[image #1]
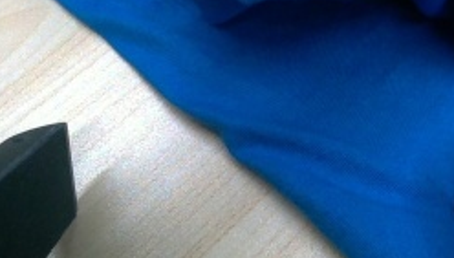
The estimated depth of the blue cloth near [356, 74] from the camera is 99 mm.
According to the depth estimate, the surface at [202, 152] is 103 mm from the camera.
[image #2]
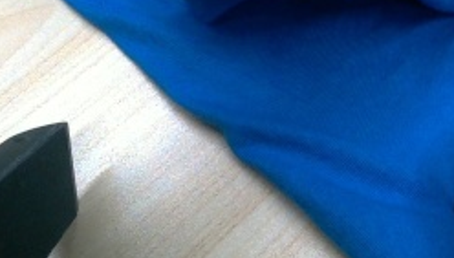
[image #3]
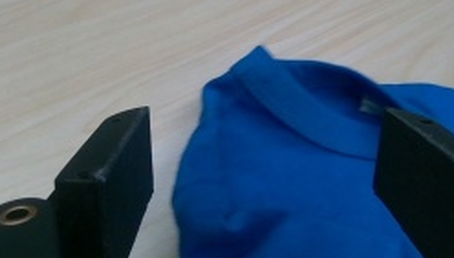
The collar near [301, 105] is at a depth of 178 mm.
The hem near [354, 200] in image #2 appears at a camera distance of 96 mm.
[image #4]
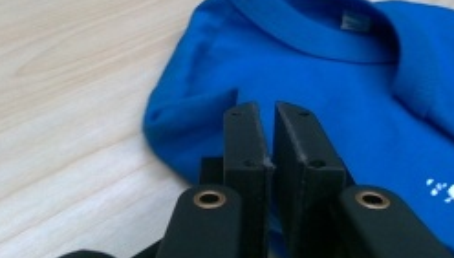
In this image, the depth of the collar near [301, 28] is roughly 187 mm.
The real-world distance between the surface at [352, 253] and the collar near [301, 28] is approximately 139 mm.
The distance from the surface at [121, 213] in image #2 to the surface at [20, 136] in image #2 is 32 mm.
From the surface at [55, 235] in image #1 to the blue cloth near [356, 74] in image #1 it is 76 mm.
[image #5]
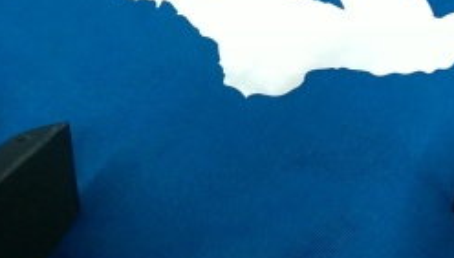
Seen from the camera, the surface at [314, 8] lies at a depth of 121 mm.
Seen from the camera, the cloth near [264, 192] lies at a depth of 87 mm.
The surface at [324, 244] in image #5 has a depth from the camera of 82 mm.
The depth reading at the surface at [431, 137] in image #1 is 92 mm.
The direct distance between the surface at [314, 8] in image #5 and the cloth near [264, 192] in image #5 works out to 65 mm.
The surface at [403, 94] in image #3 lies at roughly 196 mm from the camera.
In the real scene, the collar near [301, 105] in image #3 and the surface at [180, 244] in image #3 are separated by 80 mm, point to point.
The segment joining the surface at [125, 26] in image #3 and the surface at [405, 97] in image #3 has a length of 146 mm.
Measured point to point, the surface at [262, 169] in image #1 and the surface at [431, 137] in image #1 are 40 mm apart.
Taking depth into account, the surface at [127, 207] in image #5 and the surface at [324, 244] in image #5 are 42 mm apart.
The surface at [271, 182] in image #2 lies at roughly 100 mm from the camera.
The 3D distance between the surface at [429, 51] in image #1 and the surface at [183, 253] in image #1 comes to 80 mm.
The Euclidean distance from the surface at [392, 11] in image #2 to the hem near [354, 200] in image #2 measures 60 mm.
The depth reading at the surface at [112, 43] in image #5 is 117 mm.
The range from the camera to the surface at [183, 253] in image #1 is 93 mm.
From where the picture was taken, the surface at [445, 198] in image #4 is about 150 mm away.
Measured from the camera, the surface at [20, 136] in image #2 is 75 mm away.
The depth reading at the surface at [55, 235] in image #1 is 76 mm.
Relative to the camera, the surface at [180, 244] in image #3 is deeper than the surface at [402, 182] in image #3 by 54 mm.
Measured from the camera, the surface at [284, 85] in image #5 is 104 mm away.
